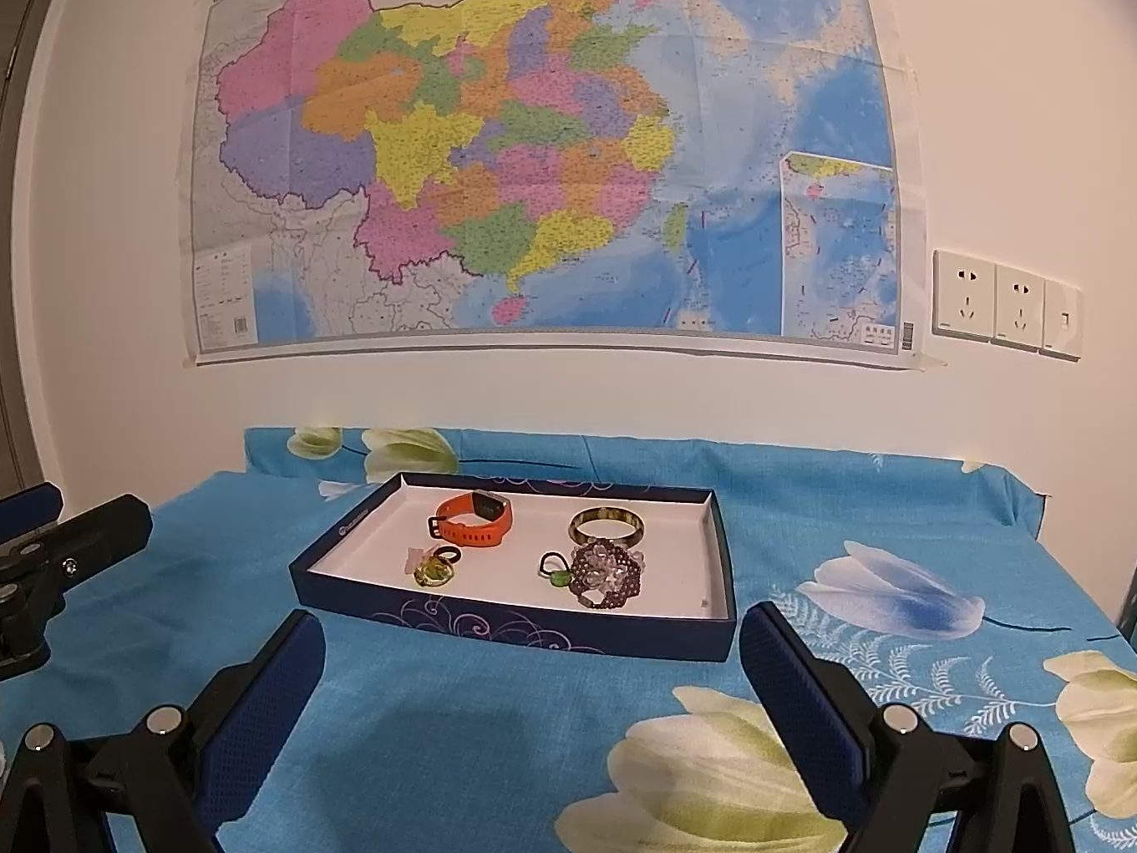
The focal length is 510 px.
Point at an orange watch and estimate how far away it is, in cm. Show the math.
Position in the image: (495, 512)
Edge pixels: (428, 518), (511, 518)
Size in pixels = 511 - 428 = 83 px
True size ~ 6.9 cm
Distance from the camera = focal length * true size / size in pixels = 510 * 6.9 / 83 = 42.4 cm
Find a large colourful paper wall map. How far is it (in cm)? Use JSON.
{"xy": [486, 113], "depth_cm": 43.6}
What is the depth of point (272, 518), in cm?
46.5
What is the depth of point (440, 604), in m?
0.302
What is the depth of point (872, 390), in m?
0.439
